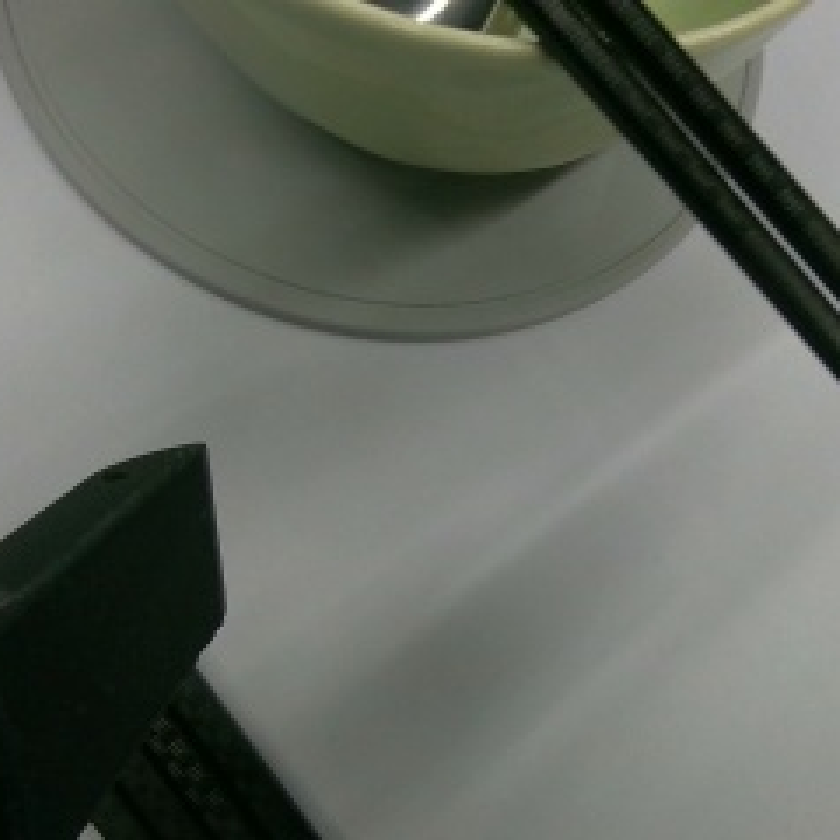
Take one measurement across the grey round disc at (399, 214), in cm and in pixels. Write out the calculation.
Real span ≈ 12.0 cm
Endpoints: (14, 91), (620, 285)
Apparent span = √((620 - 14)² + (285 - 91)²) = 636 px
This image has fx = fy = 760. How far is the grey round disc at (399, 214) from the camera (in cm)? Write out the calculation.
Depth = focal length × real span / apparent span = 760 × 12.0 / 636 = 14.3 cm
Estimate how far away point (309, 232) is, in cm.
14.3
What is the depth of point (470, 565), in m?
0.14
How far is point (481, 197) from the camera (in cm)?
15.1
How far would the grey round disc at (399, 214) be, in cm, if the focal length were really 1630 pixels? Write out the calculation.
Depth = focal length × real span / apparent span = 1630 × 12.0 / 636 = 30.8 cm
